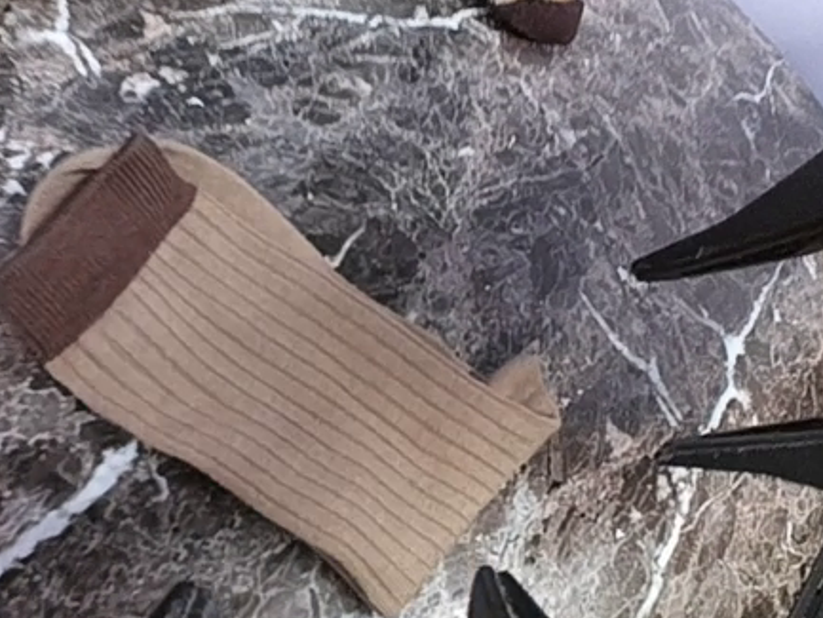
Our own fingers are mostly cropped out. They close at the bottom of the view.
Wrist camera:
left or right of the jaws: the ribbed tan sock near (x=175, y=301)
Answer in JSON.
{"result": "left"}

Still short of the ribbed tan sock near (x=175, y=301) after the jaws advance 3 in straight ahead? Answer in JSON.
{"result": true}

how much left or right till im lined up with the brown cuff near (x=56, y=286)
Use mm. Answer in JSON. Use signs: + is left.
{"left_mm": 77}

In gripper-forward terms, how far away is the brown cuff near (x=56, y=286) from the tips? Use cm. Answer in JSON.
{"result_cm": 8.6}

